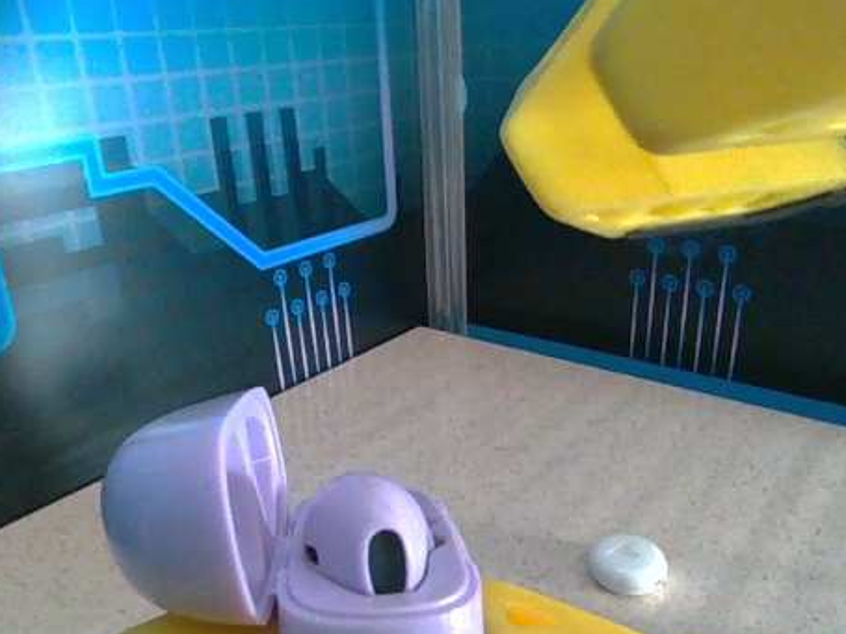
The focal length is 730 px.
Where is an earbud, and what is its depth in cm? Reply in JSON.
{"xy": [365, 528], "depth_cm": 6.8}
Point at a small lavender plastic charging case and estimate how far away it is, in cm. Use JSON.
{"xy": [369, 575], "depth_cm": 6.7}
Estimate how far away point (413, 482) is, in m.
0.62
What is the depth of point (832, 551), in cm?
49.9
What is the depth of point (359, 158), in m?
0.83
